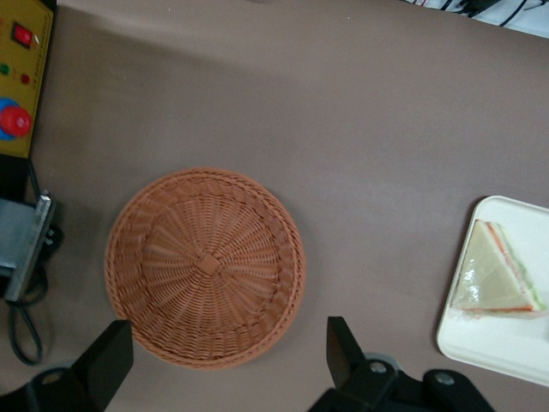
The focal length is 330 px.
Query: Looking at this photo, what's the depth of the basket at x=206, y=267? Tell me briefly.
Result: 20.7 inches from the camera.
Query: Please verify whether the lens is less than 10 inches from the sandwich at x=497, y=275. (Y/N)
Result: N
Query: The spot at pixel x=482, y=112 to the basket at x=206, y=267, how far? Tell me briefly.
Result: Roughly 19.6 inches in a straight line.
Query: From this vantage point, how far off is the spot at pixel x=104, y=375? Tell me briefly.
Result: 4.3 inches or so.
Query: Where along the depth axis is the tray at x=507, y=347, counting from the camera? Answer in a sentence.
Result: That's 20.6 inches.
